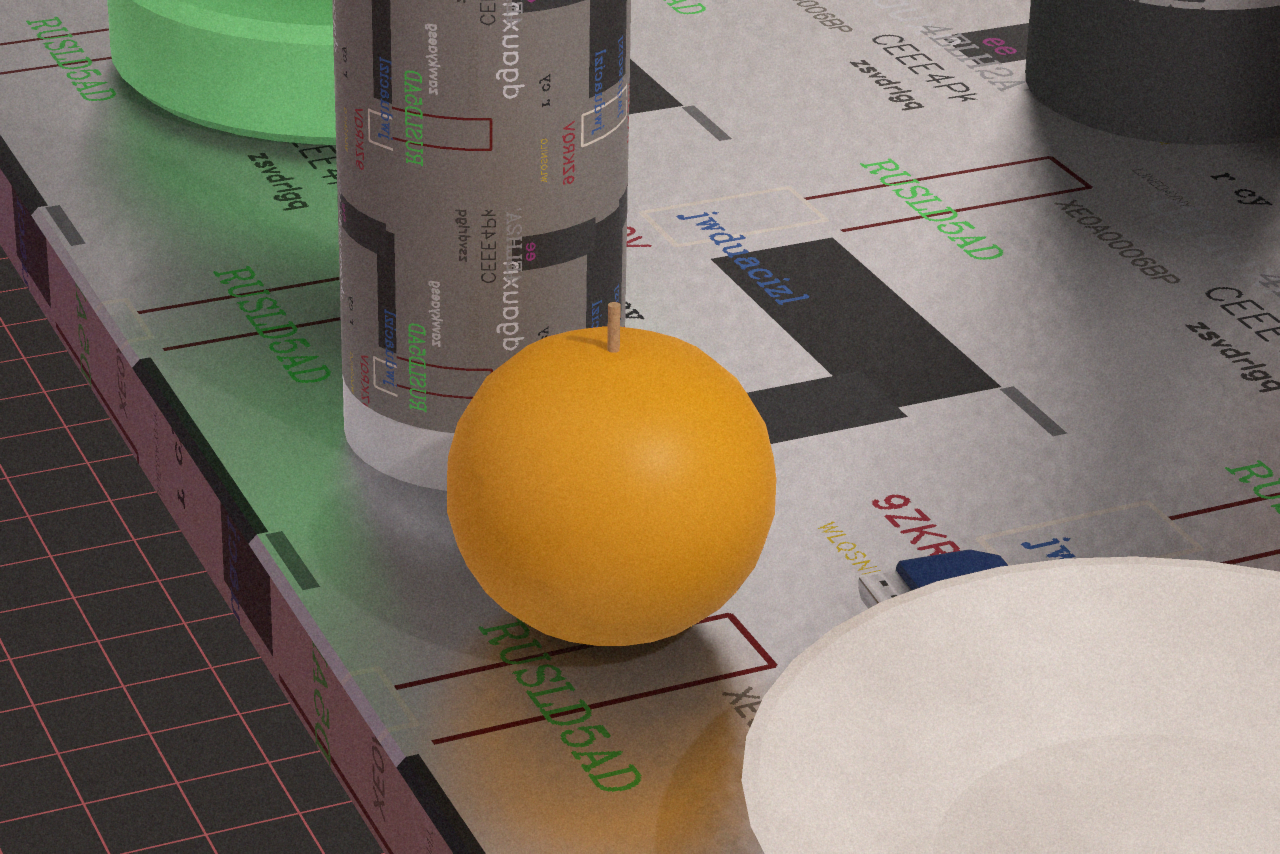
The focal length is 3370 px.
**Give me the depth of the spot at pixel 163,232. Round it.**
87 cm

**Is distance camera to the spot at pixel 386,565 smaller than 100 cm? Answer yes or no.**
yes

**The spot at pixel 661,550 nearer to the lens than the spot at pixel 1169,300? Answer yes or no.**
yes

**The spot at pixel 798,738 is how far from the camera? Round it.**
64 cm

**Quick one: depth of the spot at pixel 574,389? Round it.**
67 cm

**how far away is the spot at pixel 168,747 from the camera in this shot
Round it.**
192 cm

